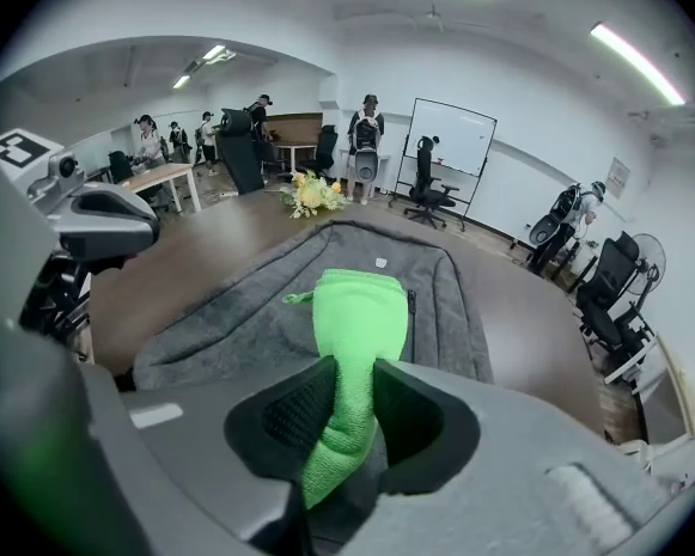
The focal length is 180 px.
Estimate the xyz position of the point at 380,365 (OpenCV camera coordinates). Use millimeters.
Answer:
(18, 47, 92)

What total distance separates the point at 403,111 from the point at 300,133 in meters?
2.324

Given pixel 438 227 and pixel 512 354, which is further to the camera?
pixel 438 227

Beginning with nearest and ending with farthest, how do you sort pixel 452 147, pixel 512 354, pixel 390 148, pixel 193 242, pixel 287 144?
pixel 512 354 < pixel 193 242 < pixel 452 147 < pixel 390 148 < pixel 287 144

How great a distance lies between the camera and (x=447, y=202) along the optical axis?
1987 mm

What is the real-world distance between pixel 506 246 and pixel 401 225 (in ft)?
9.458

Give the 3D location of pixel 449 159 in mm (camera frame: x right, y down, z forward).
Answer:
(1472, -1721, 2106)

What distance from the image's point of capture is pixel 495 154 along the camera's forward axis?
186.1 cm

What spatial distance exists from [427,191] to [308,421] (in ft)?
7.969

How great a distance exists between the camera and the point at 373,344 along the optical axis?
4.05 inches

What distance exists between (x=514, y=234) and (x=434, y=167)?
1.785 m

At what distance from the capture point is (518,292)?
0.352m

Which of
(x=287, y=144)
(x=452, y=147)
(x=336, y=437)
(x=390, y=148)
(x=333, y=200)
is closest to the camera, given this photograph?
(x=336, y=437)

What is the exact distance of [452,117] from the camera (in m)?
1.727

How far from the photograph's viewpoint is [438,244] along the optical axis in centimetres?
46.3

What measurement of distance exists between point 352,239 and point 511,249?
315.2 cm

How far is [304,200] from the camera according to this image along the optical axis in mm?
518

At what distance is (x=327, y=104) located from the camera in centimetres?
250.7

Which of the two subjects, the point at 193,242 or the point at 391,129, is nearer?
the point at 193,242

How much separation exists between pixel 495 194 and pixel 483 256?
2883mm

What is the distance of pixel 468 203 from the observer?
7.636 ft

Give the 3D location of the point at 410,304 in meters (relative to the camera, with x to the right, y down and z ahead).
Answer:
(0.087, 0.037, 0.240)
